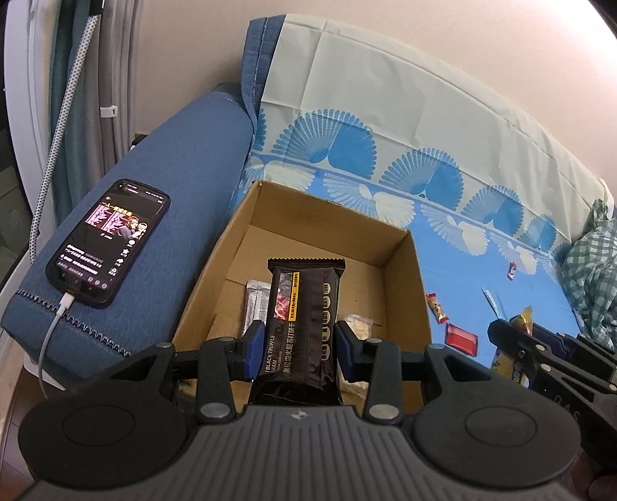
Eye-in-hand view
depth from camera for the black packet at pixel (303, 328)
(in cm) No need to be exact.
Answer:
around 14 centimeters
Of the two, point (282, 236) and point (333, 198), which one is farther back?
Answer:
point (333, 198)
What's the camera depth reading for point (316, 89) in cm? No need to be exact.
Answer:
around 61 centimeters
Work out how much farther point (149, 67) lies from the camera than point (221, 401) does. (in cm) No need to be exact.
Answer:
around 64 centimeters
Give me the depth of point (363, 130). (in cm) No need to be exact.
Answer:
around 67 centimeters
Need depth of point (148, 76) from the camera. (in cm) No need to be exact.
Answer:
around 73 centimeters
